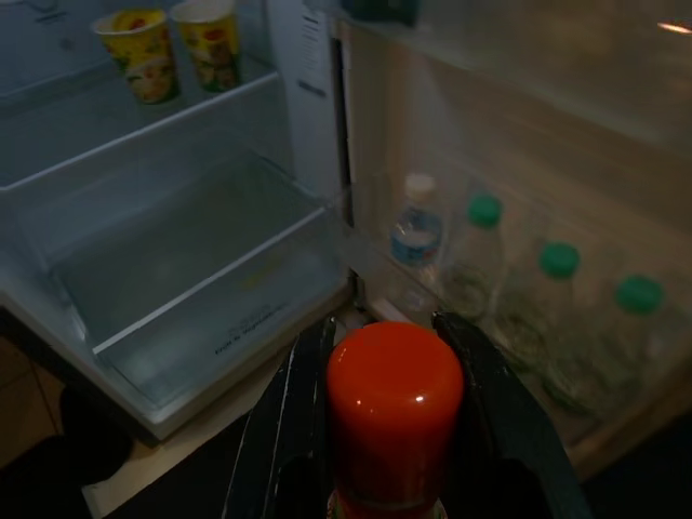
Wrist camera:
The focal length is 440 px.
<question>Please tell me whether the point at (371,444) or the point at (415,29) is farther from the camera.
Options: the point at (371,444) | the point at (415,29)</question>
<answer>the point at (415,29)</answer>
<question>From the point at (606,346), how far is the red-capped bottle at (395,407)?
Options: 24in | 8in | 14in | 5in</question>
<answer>14in</answer>
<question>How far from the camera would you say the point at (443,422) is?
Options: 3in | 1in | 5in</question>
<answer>3in</answer>
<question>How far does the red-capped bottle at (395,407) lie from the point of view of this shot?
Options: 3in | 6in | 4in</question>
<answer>3in</answer>
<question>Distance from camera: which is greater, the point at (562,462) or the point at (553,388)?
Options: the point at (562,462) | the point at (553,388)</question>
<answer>the point at (553,388)</answer>
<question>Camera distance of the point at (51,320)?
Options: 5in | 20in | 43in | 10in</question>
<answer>20in</answer>
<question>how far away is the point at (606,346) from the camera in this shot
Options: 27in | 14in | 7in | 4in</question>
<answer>14in</answer>
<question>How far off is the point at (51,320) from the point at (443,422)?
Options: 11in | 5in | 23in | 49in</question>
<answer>23in</answer>
